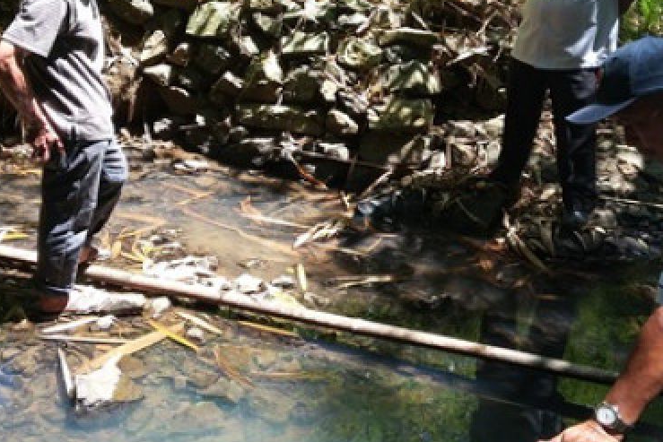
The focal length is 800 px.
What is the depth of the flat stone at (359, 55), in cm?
646.1
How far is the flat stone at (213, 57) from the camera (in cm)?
660.5
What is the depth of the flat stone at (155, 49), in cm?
676.6
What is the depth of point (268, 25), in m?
6.535
